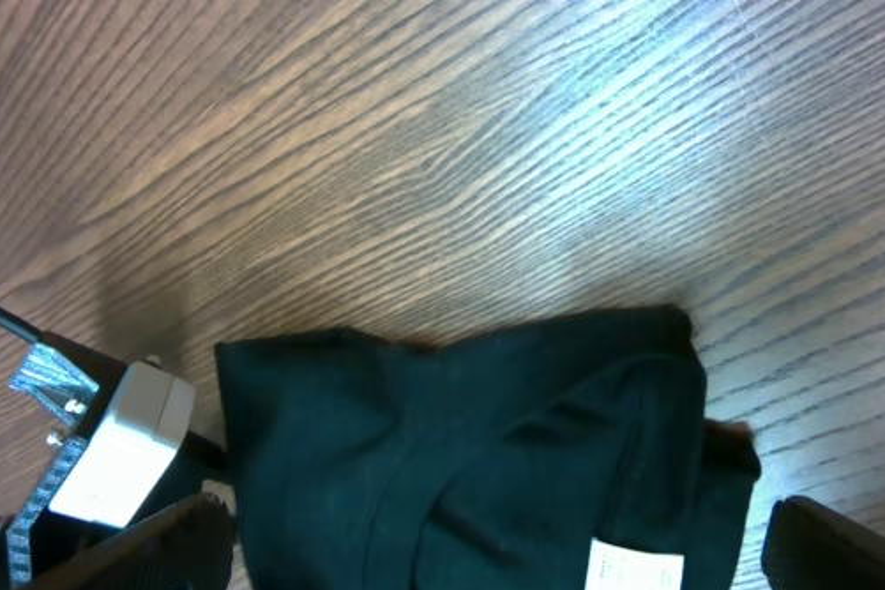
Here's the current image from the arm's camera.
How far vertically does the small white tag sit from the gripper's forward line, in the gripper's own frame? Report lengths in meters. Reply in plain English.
0.104 m down in the tool frame.

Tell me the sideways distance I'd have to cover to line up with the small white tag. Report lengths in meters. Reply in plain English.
0.050 m to the right, roughly.

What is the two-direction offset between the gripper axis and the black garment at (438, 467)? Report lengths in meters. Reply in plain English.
It's 0.027 m to the left and 0.094 m down in the gripper's frame.

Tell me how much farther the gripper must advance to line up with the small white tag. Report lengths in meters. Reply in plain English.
The small white tag: 0.080 m.

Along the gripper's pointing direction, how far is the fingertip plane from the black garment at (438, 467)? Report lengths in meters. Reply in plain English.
Close to 0.129 m.

